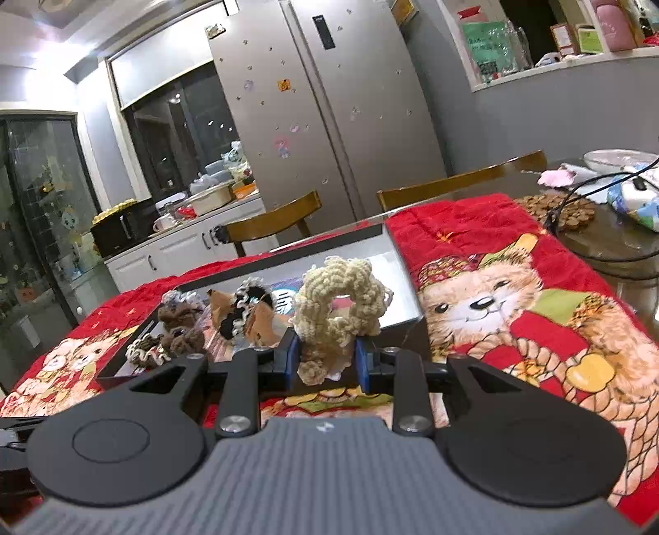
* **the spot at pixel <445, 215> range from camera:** 42.5 centimeters.
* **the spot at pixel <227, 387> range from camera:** 7.1 centimeters.
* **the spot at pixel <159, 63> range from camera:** 180.9 centimeters.
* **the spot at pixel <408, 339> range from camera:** 18.5 centimeters.
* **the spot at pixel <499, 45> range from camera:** 77.7 centimeters.
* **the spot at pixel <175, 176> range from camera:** 219.4 centimeters.
